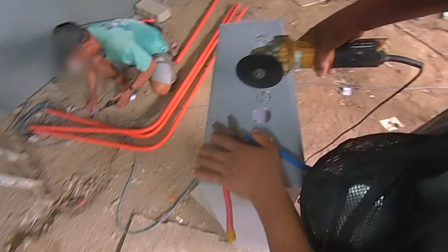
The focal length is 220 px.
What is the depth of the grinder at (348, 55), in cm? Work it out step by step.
Edges: (241, 80), (419, 61)
Actual size ≈ 38.5 cm
Size in pixels = √((419 - 241)² + (80 - 61)²) = 179 px
Depth = focal length · actual size / size in pixels = 220 · 38.5 / 179 = 47.3 cm
